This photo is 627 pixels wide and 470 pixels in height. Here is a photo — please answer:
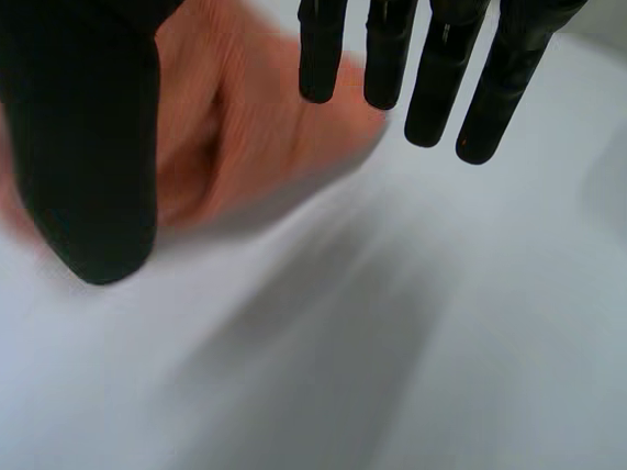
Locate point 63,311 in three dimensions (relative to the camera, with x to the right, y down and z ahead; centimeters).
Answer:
(-11.5, 3.5, 19.8)

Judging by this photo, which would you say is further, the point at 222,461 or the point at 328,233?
the point at 328,233

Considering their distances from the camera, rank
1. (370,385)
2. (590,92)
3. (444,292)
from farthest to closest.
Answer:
1. (590,92)
2. (444,292)
3. (370,385)

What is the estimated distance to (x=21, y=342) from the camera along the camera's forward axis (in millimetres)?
185

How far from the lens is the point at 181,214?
0.784 ft

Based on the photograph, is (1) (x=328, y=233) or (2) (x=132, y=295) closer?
(2) (x=132, y=295)

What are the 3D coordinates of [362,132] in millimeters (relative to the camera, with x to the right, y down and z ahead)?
(37, -77, 323)

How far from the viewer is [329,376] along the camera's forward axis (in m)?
0.20

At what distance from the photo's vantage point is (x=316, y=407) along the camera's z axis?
195mm

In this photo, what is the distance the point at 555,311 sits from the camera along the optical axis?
26.3cm

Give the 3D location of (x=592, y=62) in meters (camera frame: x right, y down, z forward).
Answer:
(0.377, -0.234, 0.575)

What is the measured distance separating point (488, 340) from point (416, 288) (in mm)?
47

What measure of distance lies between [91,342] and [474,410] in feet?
0.59

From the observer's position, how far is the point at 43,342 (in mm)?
187

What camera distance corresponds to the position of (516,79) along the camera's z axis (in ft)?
0.39

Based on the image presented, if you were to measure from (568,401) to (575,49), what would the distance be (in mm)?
558

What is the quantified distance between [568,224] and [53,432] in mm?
339

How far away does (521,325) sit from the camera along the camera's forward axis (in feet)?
0.82

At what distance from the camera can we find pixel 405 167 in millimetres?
322

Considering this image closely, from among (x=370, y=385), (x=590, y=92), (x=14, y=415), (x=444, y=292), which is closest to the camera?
(x=14, y=415)

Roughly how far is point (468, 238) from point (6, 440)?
262mm

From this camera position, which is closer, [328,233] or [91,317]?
[91,317]

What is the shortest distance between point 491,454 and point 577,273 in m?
0.15
